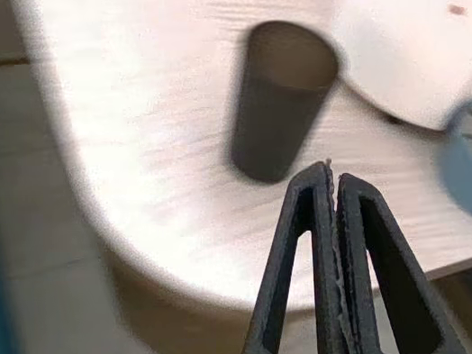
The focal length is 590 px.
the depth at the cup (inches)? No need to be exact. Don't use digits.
seventeen inches
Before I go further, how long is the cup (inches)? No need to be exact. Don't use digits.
five inches
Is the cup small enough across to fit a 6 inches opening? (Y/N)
Y
